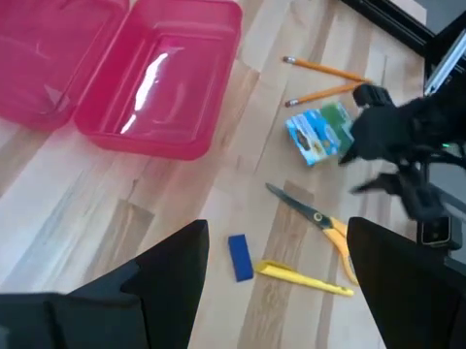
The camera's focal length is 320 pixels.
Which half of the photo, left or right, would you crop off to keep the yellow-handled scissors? Left
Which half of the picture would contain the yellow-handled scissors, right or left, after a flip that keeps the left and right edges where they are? Right
